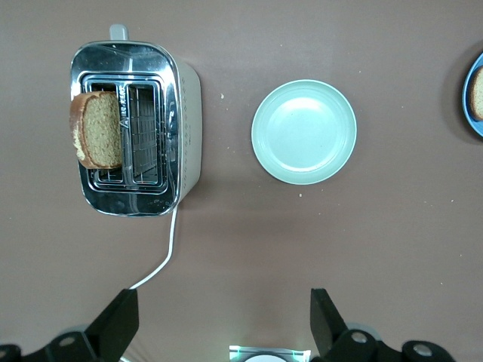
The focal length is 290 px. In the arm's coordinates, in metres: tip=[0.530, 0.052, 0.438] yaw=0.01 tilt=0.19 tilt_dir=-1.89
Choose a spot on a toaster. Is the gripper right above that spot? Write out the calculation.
Toaster: at (135, 127)
Going straight down, the gripper lands at: (251, 156)
Offset right in the image ~ -0.161 m
Offset up in the image ~ 0.075 m
Image right, in the arm's axes = (cos(yaw), sin(yaw)) = (cos(0.01), sin(0.01)) = (1.000, 0.010)
Image up, in the arm's axes = (-sin(yaw), cos(yaw)) = (-0.010, 1.000)
Move = offset right * image right + offset up * image up = -0.161 * (1.000, 0.010) + 0.075 * (-0.010, 1.000) = (-0.162, 0.073) m
New position = tip + move = (0.530, 0.052) + (-0.162, 0.073) = (0.368, 0.125) m
Distance to move = sqrt((-0.162)**2 + 0.073**2) = 0.178 m
Lined up (within 0.02 m)? 0.178 >= 0.02, so no
